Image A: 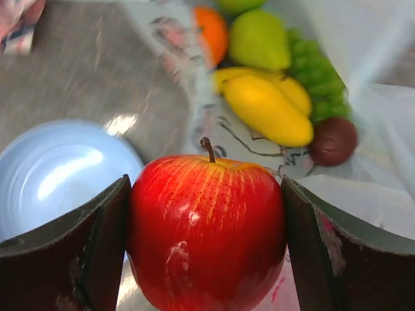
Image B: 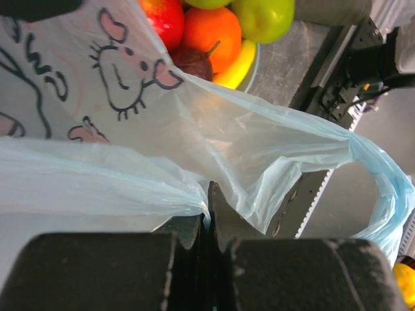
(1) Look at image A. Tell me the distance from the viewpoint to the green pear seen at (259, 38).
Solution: About 33.8 cm
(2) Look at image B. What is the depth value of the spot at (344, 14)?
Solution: About 40.5 cm
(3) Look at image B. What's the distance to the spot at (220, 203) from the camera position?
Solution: About 11.2 cm
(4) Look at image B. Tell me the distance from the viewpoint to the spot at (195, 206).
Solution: About 10.7 cm
